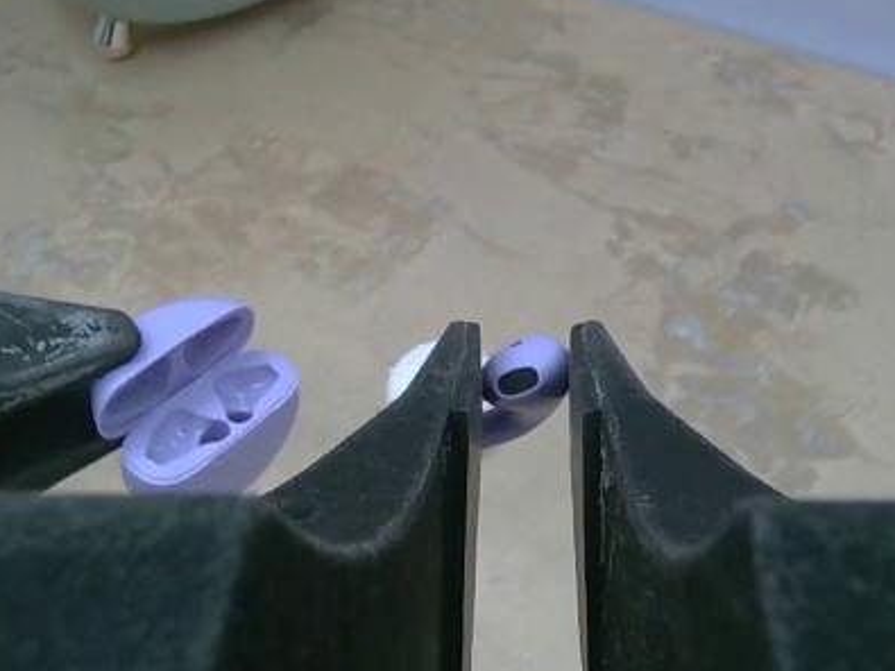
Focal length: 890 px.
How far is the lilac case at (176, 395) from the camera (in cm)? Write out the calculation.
Physical size ≈ 4.9 cm
Opposite edges: (94, 395), (297, 395)
Size in the image = 297 − 94 = 203 px
Depth = focal length × physical size ÷ size in the image = 890 × 4.9 ÷ 203 = 21.5 cm
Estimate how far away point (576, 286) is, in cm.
43.8
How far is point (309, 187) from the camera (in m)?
0.481
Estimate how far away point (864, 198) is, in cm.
48.3
